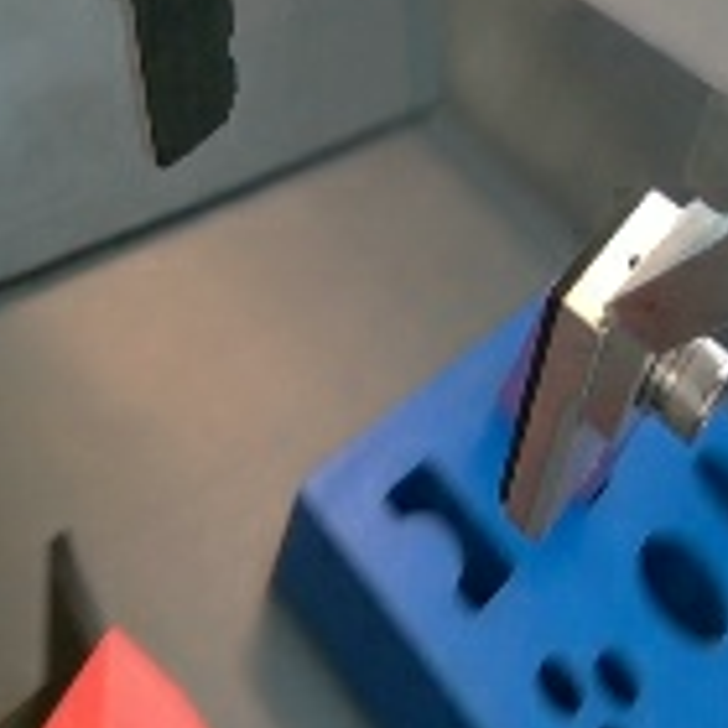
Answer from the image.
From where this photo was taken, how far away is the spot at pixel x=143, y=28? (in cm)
14.3 cm
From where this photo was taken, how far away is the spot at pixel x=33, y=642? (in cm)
29.4 cm
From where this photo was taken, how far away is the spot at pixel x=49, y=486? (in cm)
33.3 cm
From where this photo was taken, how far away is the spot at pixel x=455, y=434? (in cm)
35.6 cm
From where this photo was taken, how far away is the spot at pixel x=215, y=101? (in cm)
16.2 cm
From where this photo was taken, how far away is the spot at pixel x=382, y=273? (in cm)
48.9 cm
